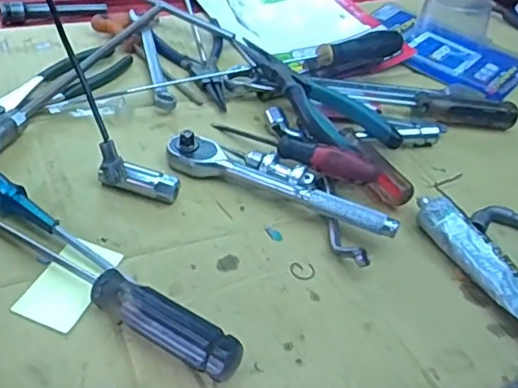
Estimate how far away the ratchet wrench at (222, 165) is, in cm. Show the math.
Opposite edges: (168, 140), (392, 237)
Actual span across the line of sight ≈ 19.7 cm
Span in the image = √((392 - 168)² + (237 - 140)²) = 244 px
Focal length ≈ 570 px
Depth = focal length × actual span / span in the image = 570 × 19.7 / 244 = 46.0 cm
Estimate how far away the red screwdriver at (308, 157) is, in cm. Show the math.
Opposite edges: (214, 125), (377, 179)
Actual span across the line of sight ≈ 14.9 cm
Span in the image = √((377 - 214)² + (179 - 125)²) = 172 px
Depth = focal length × actual span / span in the image = 570 × 14.9 / 172 = 49.4 cm
